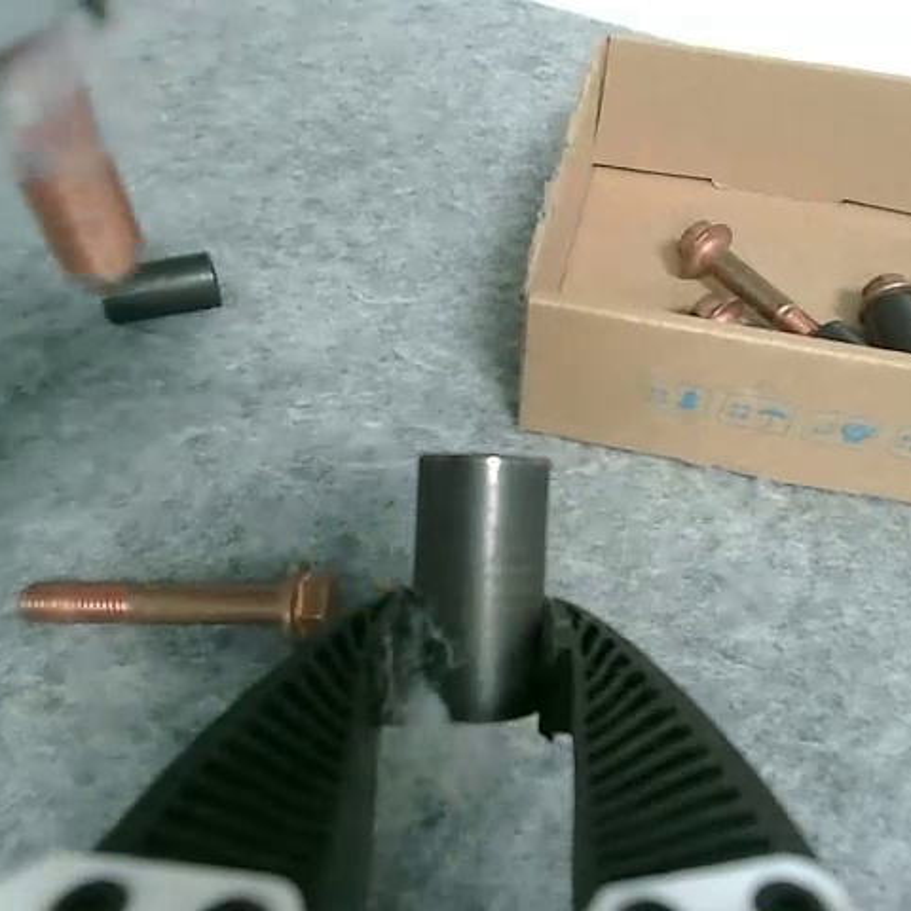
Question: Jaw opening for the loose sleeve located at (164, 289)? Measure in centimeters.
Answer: 1.8 centimeters

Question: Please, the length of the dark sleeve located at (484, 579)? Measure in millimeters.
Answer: 38 millimeters

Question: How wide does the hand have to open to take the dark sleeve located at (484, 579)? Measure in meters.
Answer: 0.020 meters

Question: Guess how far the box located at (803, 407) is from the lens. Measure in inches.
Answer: 8.6 inches

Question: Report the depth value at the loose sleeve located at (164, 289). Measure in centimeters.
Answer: 26.5 centimeters

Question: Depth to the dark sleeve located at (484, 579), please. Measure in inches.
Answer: 4.8 inches

